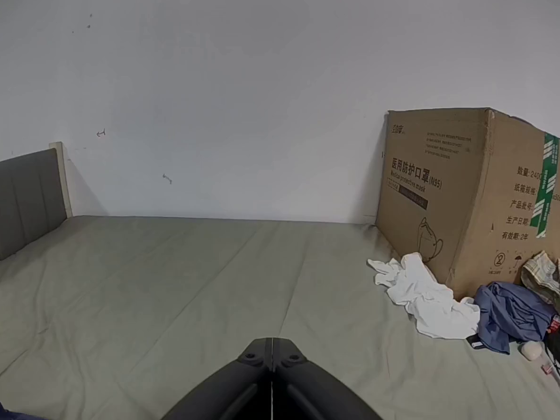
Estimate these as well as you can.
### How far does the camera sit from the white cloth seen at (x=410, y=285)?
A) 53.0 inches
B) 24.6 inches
B

